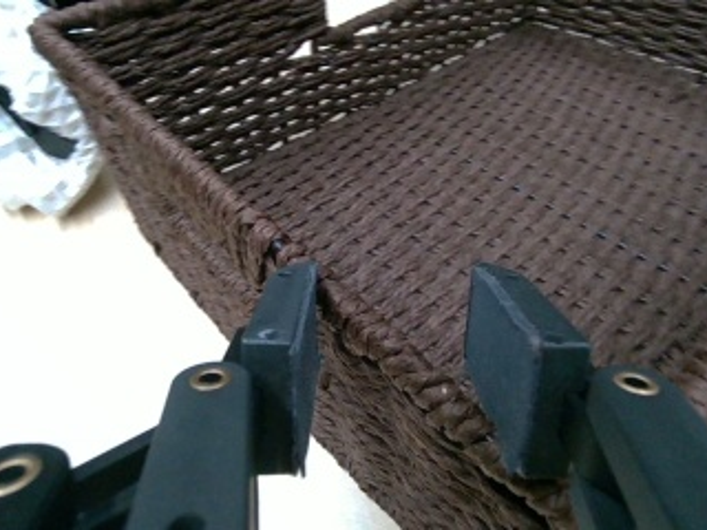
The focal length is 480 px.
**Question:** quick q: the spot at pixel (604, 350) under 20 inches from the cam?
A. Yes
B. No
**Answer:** A

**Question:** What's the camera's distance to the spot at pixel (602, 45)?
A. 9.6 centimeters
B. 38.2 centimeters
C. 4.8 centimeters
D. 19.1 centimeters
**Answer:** B

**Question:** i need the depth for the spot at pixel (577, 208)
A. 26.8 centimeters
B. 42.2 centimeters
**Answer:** A

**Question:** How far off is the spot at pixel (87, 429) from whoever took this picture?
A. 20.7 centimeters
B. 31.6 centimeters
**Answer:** A

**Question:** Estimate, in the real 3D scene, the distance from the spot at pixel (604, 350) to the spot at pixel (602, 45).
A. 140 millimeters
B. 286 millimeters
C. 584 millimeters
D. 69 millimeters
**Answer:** B

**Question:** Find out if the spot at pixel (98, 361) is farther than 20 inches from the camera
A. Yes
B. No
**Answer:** B

